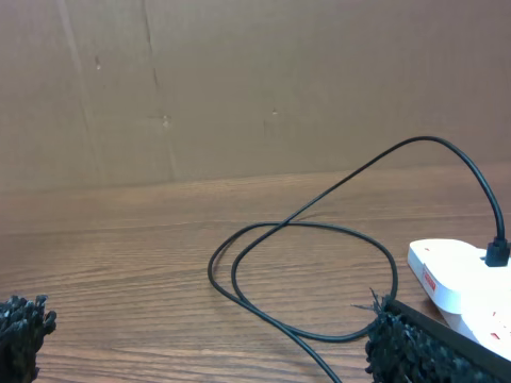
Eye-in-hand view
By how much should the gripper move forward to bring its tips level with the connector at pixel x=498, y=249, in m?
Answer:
0.168
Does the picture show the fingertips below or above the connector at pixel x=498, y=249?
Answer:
below
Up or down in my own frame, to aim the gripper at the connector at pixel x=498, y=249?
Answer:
down
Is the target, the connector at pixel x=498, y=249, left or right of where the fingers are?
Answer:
right
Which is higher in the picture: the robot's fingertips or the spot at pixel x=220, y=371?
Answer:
the robot's fingertips
